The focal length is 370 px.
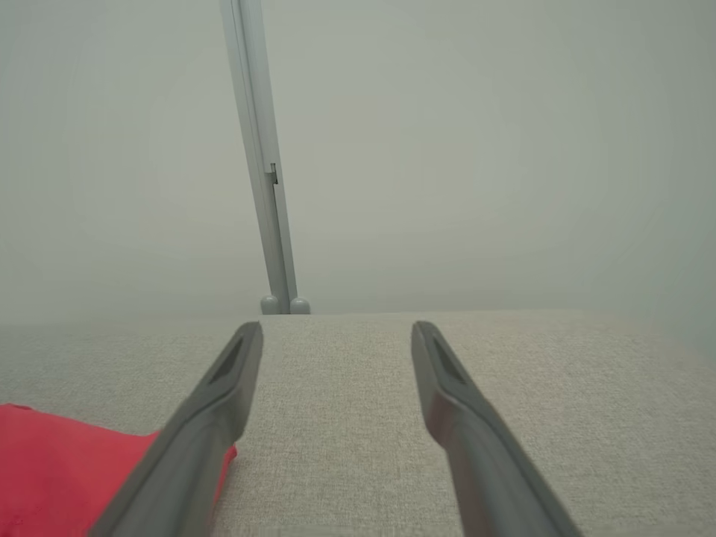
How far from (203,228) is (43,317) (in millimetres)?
495

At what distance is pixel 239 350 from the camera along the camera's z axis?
0.09 meters

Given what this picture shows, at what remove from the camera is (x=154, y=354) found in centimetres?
35.9

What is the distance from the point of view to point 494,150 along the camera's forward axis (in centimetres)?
62.1

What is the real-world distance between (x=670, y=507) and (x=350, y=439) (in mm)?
195

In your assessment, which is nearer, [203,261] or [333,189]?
[333,189]

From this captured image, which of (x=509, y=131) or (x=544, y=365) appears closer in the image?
(x=544, y=365)

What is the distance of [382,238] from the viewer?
0.69 metres

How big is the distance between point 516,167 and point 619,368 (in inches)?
15.33

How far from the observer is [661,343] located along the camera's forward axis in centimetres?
37.8

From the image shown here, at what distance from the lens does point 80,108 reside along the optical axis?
24.61 inches

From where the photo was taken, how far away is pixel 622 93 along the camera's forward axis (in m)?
0.58

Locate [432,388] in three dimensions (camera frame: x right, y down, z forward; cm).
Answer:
(1.7, 2.8, 8.4)

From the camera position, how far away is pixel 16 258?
0.74 meters

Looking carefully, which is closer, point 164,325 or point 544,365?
point 544,365

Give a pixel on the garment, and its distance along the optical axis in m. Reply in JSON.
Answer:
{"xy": [17, 463], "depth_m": 0.184}

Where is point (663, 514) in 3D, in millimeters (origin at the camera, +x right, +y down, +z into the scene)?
(177, 142, 206)
